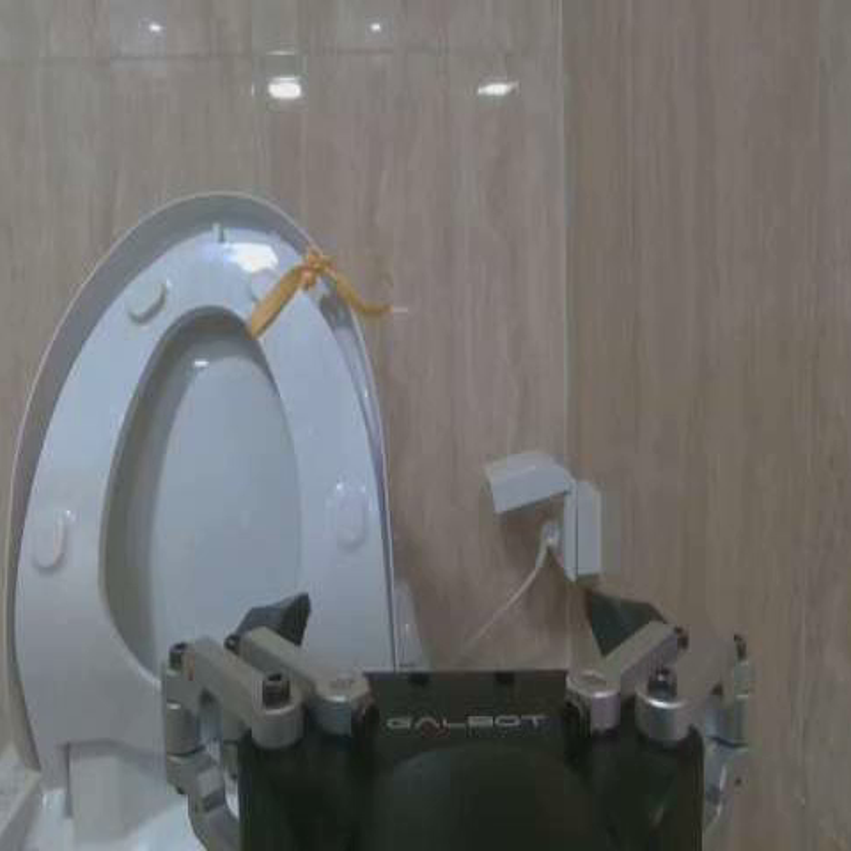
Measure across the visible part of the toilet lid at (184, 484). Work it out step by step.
True size ≈ 36.0 cm
Edge pixels: (10, 498), (382, 470)
Size in the image = √((382 − 10)² + (498 − 470)²) = 373 px
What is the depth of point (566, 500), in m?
0.816
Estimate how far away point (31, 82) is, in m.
0.830
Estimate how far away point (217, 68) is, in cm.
84.6
